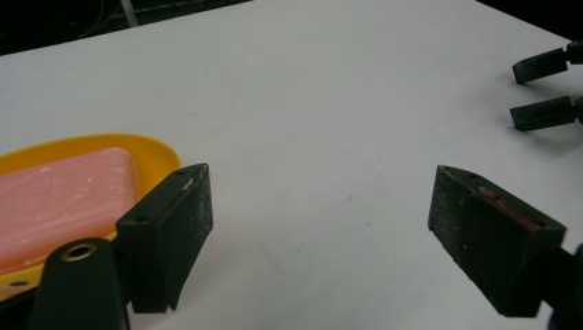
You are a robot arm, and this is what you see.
Give the depth of the pink block at (62, 200) relative to the camera. -> 14.2 centimetres
Any idea how far the pink block at (62, 200) is from the yellow-orange dish at (147, 151)? -> 4.7 centimetres
30 centimetres: is the yellow-orange dish at (147, 151) farther than that from the camera? -> No
Tell me how much more distant pixel (88, 112) is than pixel (145, 186). -> 8.6 centimetres
Less than 100 centimetres from the camera: is that where pixel (145, 17) is? -> No
Depth-wise, pixel (472, 153) or pixel (103, 79): which comes first? -> Pixel (472, 153)
Checking: how far is pixel (106, 129) from my camera right now? -> 24.7 centimetres
Less than 10 centimetres from the camera: is that where pixel (571, 179) is? -> No
